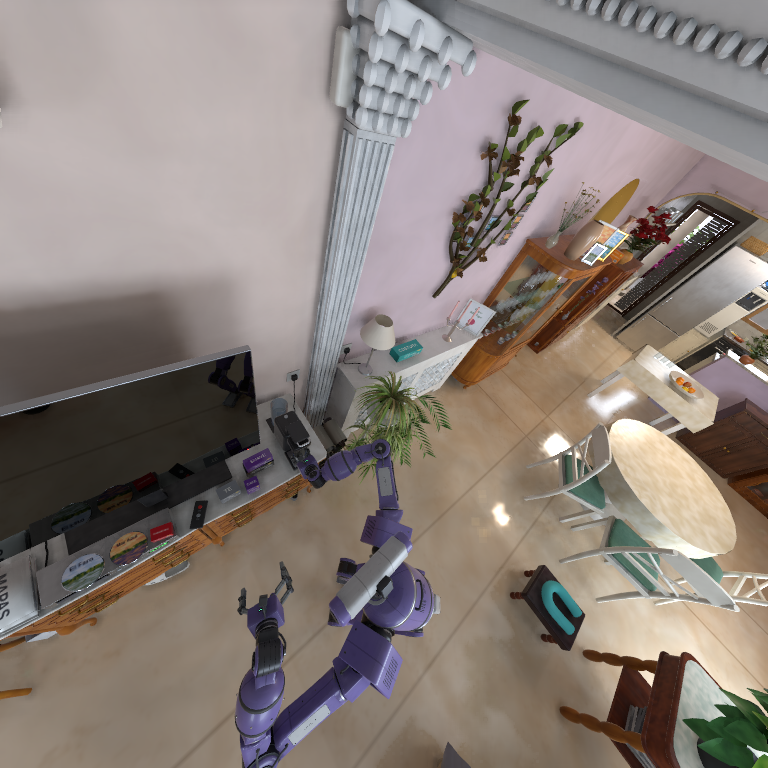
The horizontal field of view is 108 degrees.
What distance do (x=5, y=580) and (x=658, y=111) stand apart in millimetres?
2224

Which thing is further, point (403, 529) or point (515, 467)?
point (515, 467)

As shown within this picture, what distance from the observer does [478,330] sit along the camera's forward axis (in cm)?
259.2

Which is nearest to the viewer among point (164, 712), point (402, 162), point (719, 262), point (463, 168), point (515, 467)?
point (402, 162)

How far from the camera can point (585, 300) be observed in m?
3.91

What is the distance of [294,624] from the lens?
5.707 feet

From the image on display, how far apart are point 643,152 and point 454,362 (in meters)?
2.32

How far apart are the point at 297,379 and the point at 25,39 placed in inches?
56.51

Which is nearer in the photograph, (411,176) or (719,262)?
(411,176)

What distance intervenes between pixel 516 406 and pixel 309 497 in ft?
9.07

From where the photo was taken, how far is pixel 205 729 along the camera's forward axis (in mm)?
1410

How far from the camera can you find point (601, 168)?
6.845 feet

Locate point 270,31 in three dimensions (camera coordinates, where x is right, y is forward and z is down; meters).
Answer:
(-0.260, 0.630, -0.807)

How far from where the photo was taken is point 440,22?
2.234 feet

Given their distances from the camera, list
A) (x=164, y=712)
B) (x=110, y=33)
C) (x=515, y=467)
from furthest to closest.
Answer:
(x=515, y=467)
(x=164, y=712)
(x=110, y=33)

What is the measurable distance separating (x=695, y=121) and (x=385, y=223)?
0.99 metres

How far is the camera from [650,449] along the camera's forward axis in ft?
8.66

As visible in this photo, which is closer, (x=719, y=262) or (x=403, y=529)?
(x=403, y=529)

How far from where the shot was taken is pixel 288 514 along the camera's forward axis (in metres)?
2.09

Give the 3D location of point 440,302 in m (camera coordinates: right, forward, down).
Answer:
(0.448, 2.180, -0.646)

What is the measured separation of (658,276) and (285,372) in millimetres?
8088

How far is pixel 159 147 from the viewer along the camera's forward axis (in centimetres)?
66.4

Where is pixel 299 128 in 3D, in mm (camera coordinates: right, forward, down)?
(-245, 798, -741)
